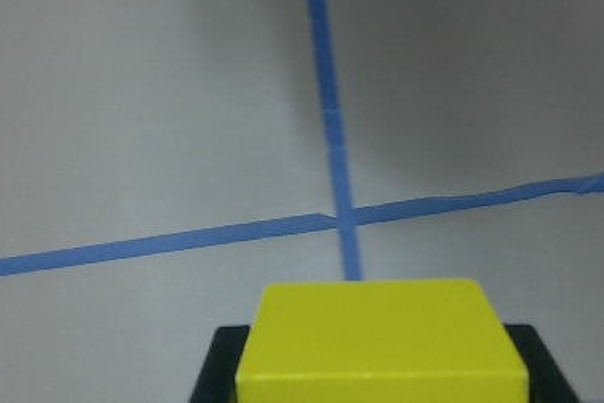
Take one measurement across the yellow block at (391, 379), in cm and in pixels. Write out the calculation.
Actual size ≈ 5.1 cm
Opposite edges: (237, 379), (527, 379)
Size in the image = 527 - 237 = 290 px
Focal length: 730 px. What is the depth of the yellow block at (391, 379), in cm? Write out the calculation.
Depth = focal length × actual size / size in the image = 730 × 5.1 / 290 = 12.8 cm
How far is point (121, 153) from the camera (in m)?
0.397
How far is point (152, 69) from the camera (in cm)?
39.1
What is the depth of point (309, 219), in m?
0.403
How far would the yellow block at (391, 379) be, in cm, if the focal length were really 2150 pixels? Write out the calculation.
Depth = focal length × actual size / size in the image = 2150 × 5.1 / 290 = 37.8 cm
